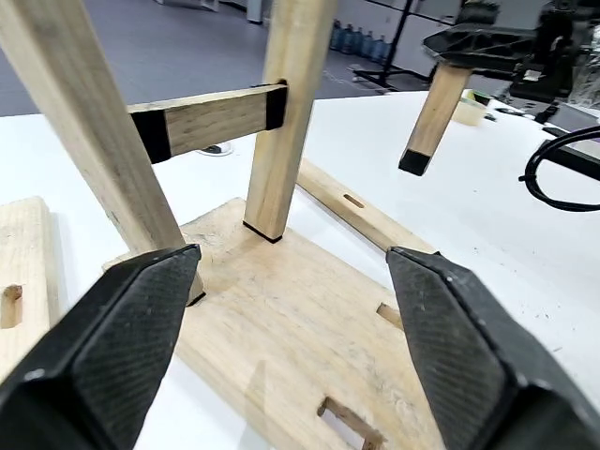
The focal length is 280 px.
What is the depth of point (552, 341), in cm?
27.8
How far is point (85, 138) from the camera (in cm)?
10.3
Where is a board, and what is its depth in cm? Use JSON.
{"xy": [309, 328], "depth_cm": 19.6}
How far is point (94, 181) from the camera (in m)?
0.12
